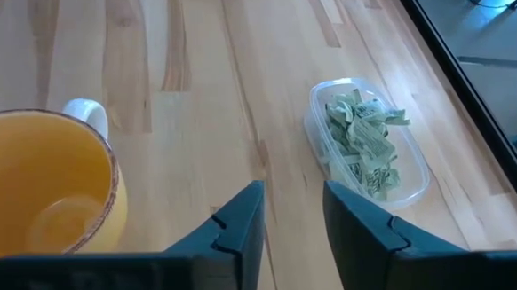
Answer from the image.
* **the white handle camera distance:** 182 millimeters
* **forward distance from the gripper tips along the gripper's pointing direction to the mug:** 86 millimeters
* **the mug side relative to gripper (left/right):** left
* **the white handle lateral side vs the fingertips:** left
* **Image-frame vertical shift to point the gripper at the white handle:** up
